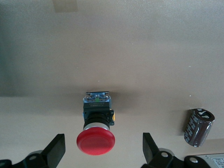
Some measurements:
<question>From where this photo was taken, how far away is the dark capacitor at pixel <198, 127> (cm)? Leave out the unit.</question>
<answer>20.8</answer>
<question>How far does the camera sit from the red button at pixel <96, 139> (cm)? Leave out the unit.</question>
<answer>12.8</answer>
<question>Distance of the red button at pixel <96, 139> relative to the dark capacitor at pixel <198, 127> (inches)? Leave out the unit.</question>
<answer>6.7</answer>
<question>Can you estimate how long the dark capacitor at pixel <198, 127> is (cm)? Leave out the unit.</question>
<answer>6.4</answer>
